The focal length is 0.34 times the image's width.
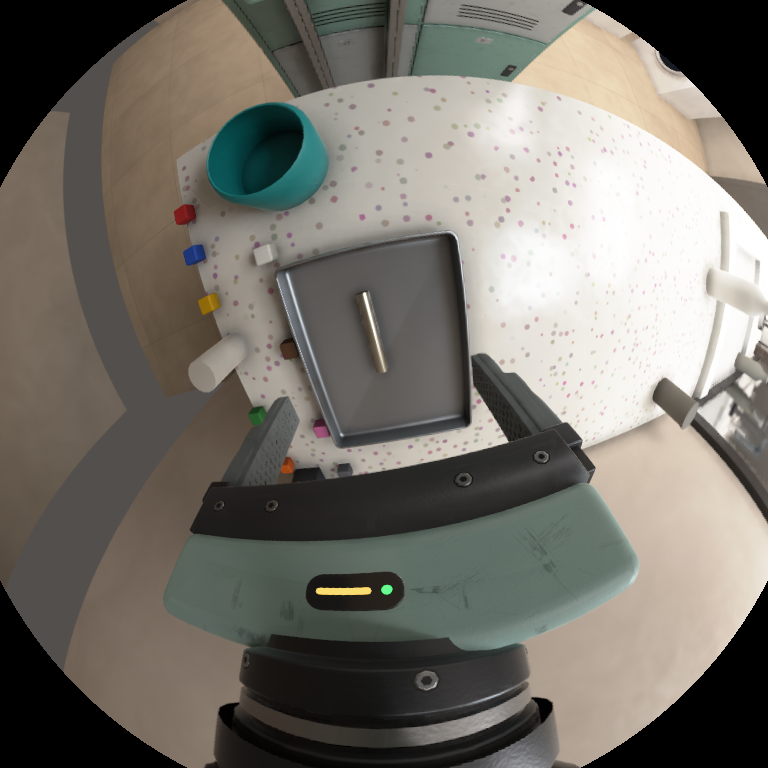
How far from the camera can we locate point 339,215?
0.24m

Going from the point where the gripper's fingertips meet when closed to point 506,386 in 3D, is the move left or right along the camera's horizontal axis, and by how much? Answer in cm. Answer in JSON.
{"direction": "right", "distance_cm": 5.6}

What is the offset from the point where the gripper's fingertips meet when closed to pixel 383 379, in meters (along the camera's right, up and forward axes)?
(0.002, 0.010, 0.190)

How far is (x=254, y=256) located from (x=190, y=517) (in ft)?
2.08

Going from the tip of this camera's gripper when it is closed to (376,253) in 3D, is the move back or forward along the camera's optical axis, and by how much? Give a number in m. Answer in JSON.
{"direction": "forward", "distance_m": 0.111}

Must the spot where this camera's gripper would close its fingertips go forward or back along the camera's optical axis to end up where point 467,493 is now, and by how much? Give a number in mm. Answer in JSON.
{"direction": "back", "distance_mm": 100}

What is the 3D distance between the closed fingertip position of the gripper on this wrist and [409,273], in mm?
180

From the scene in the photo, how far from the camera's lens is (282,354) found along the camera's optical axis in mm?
303

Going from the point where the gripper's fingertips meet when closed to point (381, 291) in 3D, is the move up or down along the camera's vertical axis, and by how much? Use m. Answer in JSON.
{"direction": "up", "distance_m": 0.110}

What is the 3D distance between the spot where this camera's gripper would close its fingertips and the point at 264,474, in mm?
80

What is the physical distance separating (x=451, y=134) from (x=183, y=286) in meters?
1.49

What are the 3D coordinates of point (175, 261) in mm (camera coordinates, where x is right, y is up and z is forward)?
(-1140, 669, 986)

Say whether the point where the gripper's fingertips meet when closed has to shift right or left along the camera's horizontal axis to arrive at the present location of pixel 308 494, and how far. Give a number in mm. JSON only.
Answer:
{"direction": "left", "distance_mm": 18}

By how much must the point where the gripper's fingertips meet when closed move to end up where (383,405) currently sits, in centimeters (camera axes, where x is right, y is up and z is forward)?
(0.2, -2.6, 21.1)

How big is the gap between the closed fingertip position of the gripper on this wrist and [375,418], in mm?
227

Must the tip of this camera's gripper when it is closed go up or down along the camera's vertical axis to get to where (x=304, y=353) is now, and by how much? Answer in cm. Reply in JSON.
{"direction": "up", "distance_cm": 4.1}

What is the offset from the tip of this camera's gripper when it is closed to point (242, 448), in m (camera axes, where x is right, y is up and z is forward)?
(-0.067, -0.028, -0.041)

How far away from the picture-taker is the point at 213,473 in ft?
2.00

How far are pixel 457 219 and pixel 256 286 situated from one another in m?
0.25

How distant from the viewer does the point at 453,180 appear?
0.727 ft
